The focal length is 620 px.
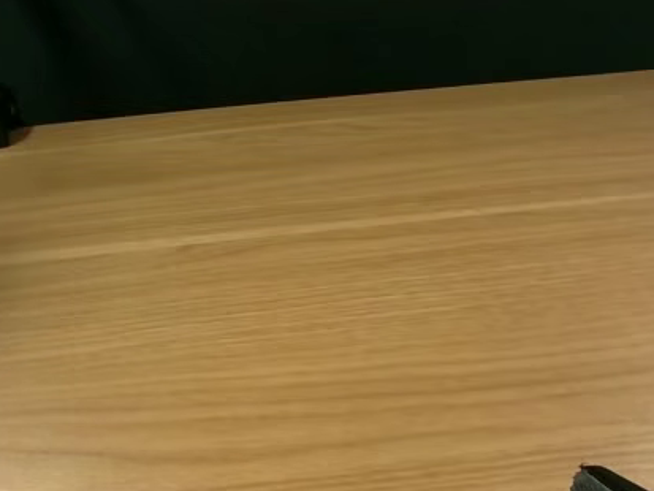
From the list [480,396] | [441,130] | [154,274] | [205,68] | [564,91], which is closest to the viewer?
[480,396]

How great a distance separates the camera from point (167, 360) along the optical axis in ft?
1.034

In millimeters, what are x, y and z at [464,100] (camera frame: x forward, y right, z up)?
(596, 127, 135)

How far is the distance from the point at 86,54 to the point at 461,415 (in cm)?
57.2

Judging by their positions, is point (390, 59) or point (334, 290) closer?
point (334, 290)

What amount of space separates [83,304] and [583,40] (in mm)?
610

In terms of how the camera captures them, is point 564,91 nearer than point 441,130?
No

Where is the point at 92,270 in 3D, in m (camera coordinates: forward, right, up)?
(0.382, -0.150, -0.016)

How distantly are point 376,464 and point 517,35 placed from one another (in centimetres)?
57.2

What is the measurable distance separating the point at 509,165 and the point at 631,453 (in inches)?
10.39

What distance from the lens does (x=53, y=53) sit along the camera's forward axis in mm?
653

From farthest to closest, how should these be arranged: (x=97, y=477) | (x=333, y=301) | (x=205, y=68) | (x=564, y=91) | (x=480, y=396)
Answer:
(x=205, y=68), (x=564, y=91), (x=333, y=301), (x=480, y=396), (x=97, y=477)

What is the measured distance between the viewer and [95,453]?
10.45 inches

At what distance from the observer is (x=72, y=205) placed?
451mm

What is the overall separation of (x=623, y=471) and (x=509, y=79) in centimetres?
54.7

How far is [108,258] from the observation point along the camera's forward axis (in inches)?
15.44

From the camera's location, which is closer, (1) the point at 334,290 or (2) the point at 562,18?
(1) the point at 334,290

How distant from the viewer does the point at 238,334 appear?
0.332m

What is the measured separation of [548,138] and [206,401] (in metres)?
0.368

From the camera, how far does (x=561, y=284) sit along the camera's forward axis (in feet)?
1.197

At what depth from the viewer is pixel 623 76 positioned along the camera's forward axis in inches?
24.90

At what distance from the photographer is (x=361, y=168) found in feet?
1.603

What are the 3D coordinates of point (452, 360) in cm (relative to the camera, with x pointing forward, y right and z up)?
(31.5, 6.2, -5.8)
